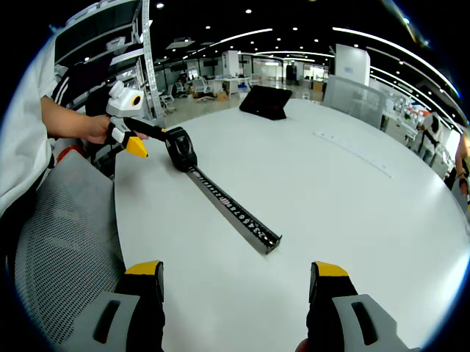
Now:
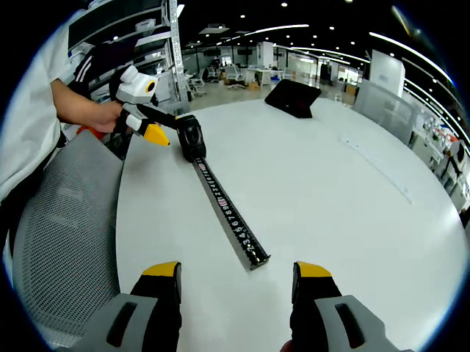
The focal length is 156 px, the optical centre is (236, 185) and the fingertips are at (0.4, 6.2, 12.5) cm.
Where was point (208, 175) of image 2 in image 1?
[204, 180]
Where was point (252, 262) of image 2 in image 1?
[268, 245]
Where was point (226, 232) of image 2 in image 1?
[235, 226]
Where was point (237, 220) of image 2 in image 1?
[243, 213]
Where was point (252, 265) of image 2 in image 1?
[268, 248]
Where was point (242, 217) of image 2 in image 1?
[247, 210]
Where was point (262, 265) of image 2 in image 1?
[276, 246]
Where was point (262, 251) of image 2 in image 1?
[272, 234]
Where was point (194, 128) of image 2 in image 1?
[185, 138]
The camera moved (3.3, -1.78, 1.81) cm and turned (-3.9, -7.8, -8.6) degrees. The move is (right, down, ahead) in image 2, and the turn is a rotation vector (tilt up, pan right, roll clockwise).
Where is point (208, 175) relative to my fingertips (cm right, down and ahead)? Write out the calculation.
Same point in image 1: (204, 180)
Lens distortion: small
Without the rotation = (204, 180) rotated by (3.9, 7.8, 8.6) degrees = (227, 166)
Shift in x = 227 - 208 = 19 px
Pixels from centre = 227 - 236 = -9 px
Depth = (focal length * move right - pixels from centre * move ahead) / shift = (156 * 3.3 - (-9) * 1.81) / 19 = (514.8 - (-16.29)) / 19 = 531.09 / 19 = 28.0 cm
Right of the camera: about -5.2 cm
Down from the camera: about -1.9 cm
From the fingertips = (right, down, depth) - fingertips = (-5.2, -1.9, 28.0) - (0.4, 6.2, 12.5) = (-5.6, -8.1, 15.5) cm
Would the fingertips close on that exact spot? no
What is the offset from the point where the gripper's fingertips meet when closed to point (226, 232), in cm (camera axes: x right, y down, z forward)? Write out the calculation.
Same point in image 1: (235, 226)
Lens distortion: small
Without the rotation = (235, 226) rotated by (3.9, 7.8, 8.6) degrees = (251, 216)
Shift in x = 251 - 226 = 25 px
Pixels from centre = 251 - 236 = 15 px
Depth = (focal length * move right - pixels from centre * move ahead) / shift = (156 * 3.3 - 15 * 1.81) / 25 = (514.8 - 27.15) / 25 = 487.65 / 25 = 19.5 cm
Right of the camera: about -1.3 cm
Down from the camera: about 6.1 cm
From the fingertips = (right, down, depth) - fingertips = (-1.3, 6.1, 19.5) - (0.4, 6.2, 12.5) = (-1.7, -0.1, 7.0) cm
Would the fingertips close on that exact spot? no
